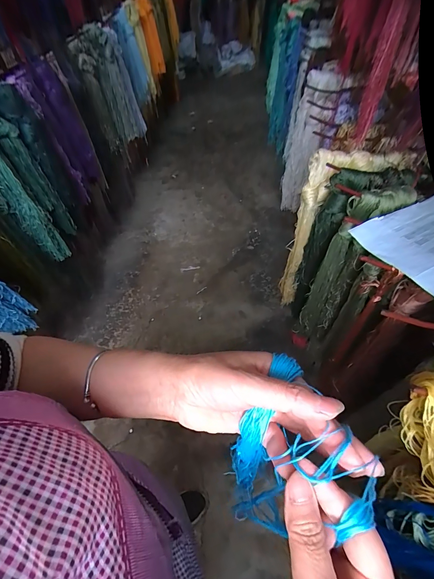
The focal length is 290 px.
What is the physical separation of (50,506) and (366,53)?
94.3 centimetres

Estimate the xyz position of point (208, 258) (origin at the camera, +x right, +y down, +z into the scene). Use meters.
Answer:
(-0.054, -0.198, 1.813)

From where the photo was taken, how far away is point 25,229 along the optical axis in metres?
1.072

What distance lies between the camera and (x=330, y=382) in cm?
71.9

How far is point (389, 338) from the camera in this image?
1.725 feet

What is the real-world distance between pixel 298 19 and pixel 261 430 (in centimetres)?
167.0

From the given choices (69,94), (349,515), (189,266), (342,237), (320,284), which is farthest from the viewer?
(189,266)

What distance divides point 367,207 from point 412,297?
0.205m

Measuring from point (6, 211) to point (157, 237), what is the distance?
104.2cm

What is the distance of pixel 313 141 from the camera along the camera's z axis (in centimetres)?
109.0

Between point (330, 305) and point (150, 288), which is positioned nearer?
point (330, 305)

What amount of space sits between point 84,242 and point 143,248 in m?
0.495

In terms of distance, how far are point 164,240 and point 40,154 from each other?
960mm

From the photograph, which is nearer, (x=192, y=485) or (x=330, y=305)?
(x=330, y=305)

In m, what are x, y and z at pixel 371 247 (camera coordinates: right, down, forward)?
(0.244, -0.067, 0.454)

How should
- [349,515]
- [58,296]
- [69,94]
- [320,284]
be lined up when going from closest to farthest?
[349,515]
[320,284]
[69,94]
[58,296]

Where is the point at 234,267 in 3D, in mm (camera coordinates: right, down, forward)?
(102, -132, 1711)

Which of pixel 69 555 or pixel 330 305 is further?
pixel 330 305

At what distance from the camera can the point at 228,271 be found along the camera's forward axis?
1.695 metres

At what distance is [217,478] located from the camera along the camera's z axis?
1073 mm

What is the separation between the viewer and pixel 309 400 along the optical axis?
0.195 meters

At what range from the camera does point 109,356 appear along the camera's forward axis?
0.910ft

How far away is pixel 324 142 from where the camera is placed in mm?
924
